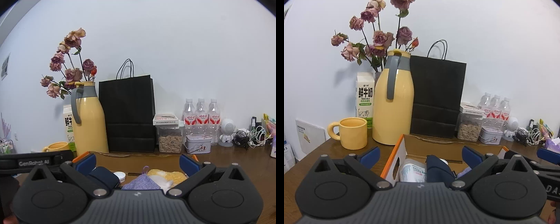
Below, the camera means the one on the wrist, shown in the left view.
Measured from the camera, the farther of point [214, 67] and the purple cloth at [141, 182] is point [214, 67].
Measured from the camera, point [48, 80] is 55.3 cm away.
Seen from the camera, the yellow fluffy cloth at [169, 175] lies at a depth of 25.6 cm.
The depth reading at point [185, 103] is 59.6 cm.
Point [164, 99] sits 61.6 cm from the camera.
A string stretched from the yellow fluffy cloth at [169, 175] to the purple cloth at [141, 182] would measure 8.0 cm.
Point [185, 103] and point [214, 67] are 25.4 cm apart.
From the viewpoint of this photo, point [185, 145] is 52.8 cm away.
